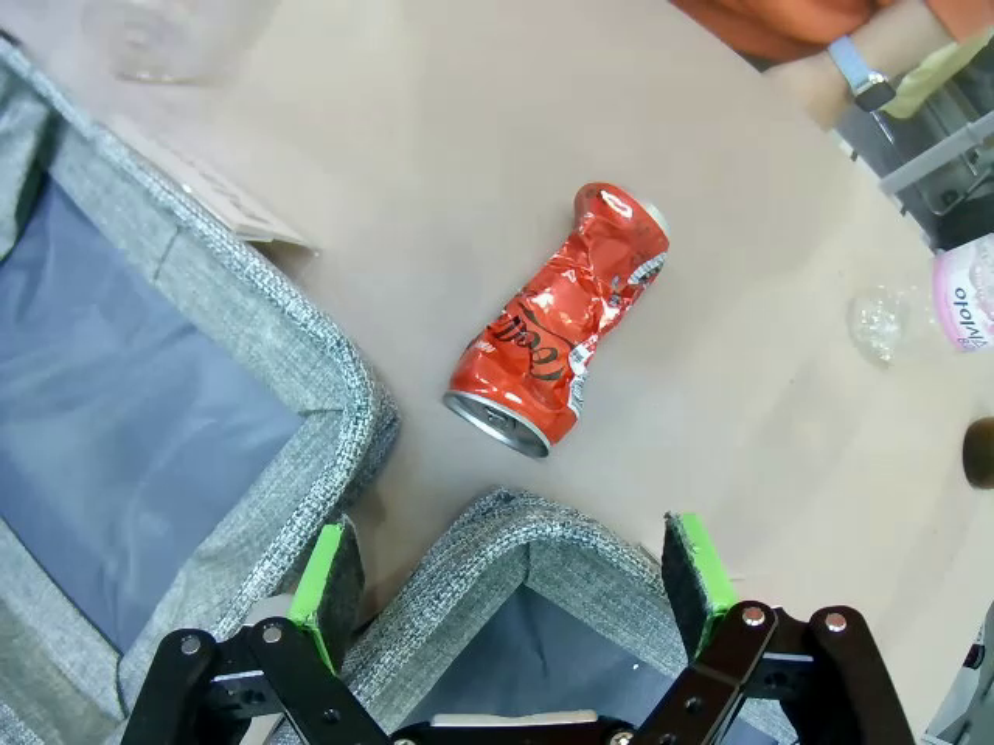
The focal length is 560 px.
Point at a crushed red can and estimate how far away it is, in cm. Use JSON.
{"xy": [519, 379], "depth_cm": 22.6}
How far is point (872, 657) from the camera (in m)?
0.074
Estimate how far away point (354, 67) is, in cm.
27.6
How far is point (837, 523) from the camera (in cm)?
28.4
